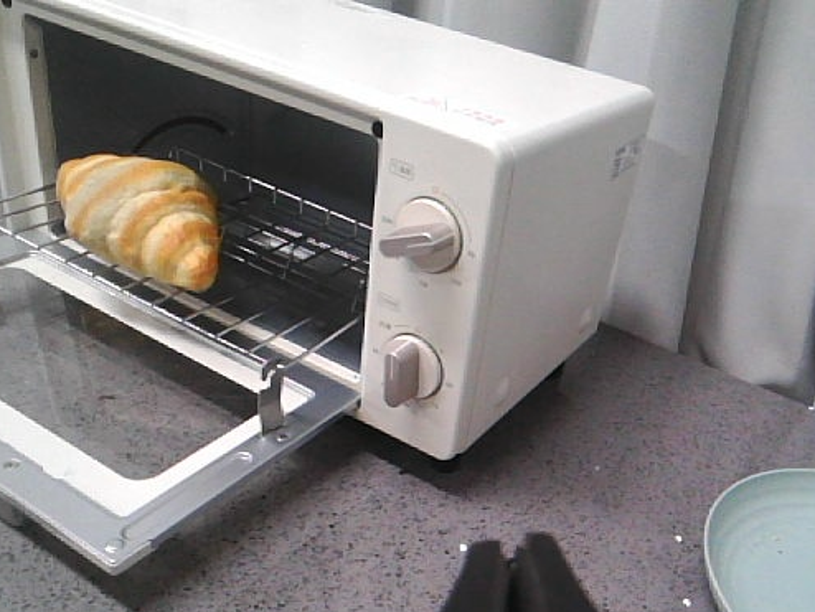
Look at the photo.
Question: Quick one: the bread wider than 0.1 m? Yes or no?
Answer: No.

Question: Which direction must the bread be moved, horizontally, to be centred in the photograph?
Answer: Right.

